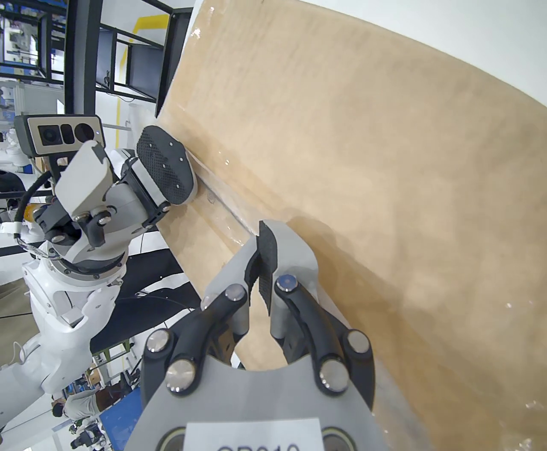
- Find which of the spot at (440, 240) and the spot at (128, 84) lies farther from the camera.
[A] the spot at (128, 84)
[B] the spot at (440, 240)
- A
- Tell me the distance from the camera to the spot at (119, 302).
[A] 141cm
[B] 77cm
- B
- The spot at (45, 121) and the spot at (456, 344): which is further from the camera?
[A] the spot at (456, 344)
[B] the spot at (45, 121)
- B
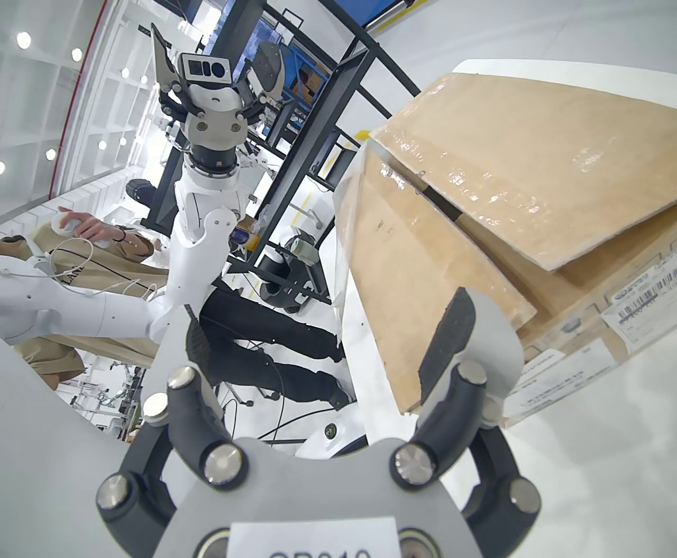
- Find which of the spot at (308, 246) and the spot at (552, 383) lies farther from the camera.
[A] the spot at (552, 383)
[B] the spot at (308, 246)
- B
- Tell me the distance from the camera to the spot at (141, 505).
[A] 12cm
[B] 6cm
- B
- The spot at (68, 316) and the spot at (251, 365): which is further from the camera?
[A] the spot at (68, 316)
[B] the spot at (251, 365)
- B
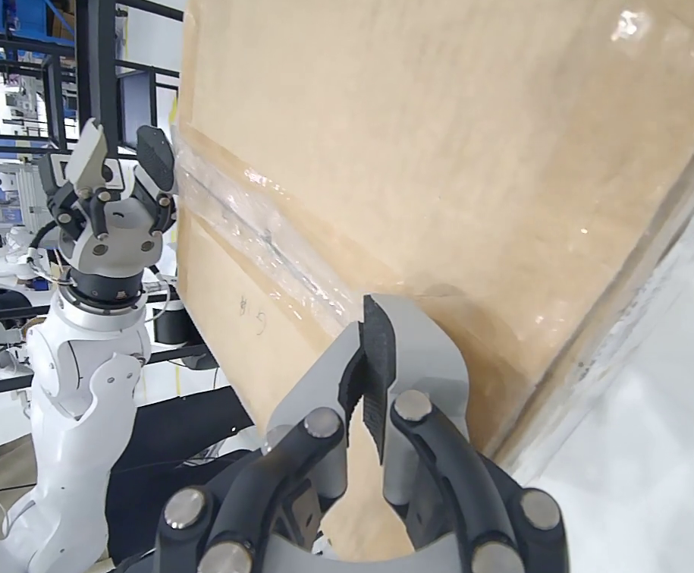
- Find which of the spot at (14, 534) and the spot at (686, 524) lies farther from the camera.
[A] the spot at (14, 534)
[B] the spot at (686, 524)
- A
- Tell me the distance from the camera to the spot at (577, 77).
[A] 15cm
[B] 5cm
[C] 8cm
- C
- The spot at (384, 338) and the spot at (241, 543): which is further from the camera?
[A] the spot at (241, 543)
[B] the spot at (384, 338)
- B
